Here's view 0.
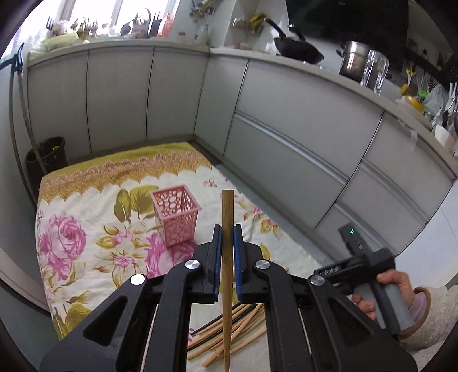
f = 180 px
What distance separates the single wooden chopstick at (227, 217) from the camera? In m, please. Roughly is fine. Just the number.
0.12
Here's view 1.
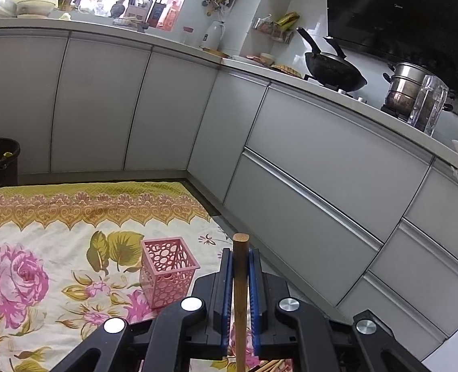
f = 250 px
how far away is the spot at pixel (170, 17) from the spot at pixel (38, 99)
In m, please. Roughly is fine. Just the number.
1.10
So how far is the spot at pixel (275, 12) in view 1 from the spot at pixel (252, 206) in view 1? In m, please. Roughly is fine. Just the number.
1.43
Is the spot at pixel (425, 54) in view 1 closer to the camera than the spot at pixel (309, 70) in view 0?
No.
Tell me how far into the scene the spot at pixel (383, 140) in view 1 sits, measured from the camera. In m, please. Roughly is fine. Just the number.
0.67
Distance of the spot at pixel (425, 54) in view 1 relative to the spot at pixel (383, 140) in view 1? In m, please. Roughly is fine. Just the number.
0.83
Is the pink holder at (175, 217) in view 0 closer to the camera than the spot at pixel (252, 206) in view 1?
Yes.
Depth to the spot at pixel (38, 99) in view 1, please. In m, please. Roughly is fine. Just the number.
0.77
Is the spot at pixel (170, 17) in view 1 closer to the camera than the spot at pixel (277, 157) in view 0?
No.
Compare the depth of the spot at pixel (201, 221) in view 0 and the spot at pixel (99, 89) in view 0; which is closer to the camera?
spot at pixel (201, 221) in view 0
